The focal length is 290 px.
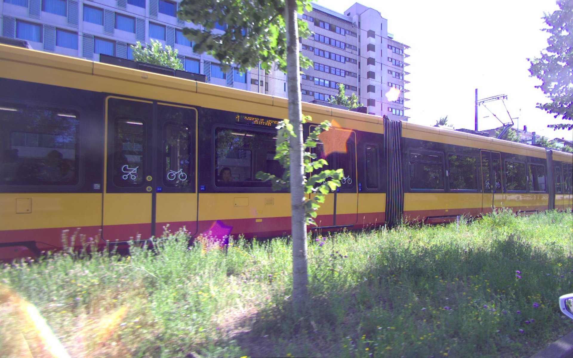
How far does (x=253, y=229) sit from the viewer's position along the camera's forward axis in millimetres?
6196

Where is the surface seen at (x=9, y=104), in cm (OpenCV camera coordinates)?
(-408, -108, 429)

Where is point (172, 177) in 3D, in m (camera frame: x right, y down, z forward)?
(-2.16, -0.06, 5.45)

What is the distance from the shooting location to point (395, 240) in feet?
21.0

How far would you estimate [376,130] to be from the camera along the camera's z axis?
27.2ft

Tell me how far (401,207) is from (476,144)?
15.6ft

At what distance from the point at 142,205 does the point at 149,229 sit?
419mm

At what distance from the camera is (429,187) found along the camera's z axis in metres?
9.40

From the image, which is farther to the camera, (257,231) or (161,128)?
(257,231)

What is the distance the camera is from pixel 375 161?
8150mm

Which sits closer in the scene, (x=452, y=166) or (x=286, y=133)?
(x=286, y=133)

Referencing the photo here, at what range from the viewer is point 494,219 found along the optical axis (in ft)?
32.1

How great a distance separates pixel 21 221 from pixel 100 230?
984 mm

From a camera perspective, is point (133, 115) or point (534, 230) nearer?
point (133, 115)

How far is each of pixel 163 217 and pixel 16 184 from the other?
205 centimetres

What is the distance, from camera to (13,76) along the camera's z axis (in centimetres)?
425

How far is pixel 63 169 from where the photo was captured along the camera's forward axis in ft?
16.4

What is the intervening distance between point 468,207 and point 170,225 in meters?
10.0

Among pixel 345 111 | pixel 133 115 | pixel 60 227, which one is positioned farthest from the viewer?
pixel 345 111

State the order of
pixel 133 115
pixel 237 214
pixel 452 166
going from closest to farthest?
pixel 133 115 → pixel 237 214 → pixel 452 166

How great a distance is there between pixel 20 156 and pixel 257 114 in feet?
13.0

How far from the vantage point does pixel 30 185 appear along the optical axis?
14.1 ft

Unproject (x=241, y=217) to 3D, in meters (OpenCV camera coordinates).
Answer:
(-0.97, 0.73, 6.06)
